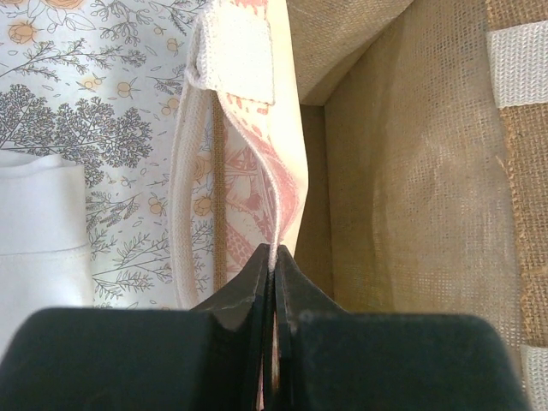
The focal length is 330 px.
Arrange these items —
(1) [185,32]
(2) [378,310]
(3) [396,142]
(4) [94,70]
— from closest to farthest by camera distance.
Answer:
(3) [396,142] → (2) [378,310] → (4) [94,70] → (1) [185,32]

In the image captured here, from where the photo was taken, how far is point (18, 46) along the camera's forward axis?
290 millimetres

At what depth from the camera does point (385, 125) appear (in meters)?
0.268

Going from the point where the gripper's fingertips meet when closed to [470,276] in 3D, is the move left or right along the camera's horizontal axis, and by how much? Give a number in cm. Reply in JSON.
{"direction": "right", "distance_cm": 12.1}

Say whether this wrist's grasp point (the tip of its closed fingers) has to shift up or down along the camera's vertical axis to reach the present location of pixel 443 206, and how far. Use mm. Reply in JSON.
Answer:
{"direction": "up", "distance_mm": 21}

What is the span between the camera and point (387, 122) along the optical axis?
0.265m

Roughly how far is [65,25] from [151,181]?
162 mm

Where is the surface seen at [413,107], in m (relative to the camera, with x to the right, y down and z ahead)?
(0.099, -0.075, 0.241)

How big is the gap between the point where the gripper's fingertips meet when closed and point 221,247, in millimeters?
187

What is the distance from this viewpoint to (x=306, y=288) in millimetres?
95

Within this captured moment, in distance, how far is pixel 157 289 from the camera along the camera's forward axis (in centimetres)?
31.1

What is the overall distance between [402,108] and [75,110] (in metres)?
0.283

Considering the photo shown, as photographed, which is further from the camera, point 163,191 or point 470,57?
point 163,191

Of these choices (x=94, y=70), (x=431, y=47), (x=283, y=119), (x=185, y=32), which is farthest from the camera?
(x=185, y=32)

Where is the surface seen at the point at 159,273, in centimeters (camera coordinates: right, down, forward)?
(-11.1, 5.9, 31.3)

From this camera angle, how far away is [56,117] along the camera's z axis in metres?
0.295

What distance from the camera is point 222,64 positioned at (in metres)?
0.136

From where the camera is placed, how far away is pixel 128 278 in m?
0.304

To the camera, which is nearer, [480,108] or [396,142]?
[480,108]

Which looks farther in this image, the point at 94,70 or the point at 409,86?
the point at 94,70

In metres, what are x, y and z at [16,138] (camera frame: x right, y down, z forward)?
(-0.225, -0.062, 0.283)

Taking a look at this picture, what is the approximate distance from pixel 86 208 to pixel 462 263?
0.995 ft

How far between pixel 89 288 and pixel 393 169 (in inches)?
10.50

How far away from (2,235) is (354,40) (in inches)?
12.32

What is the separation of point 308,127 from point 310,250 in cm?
13.2

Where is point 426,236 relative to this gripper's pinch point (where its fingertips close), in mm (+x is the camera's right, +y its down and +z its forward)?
(108, 0, 82)

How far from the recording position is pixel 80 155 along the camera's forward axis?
299mm
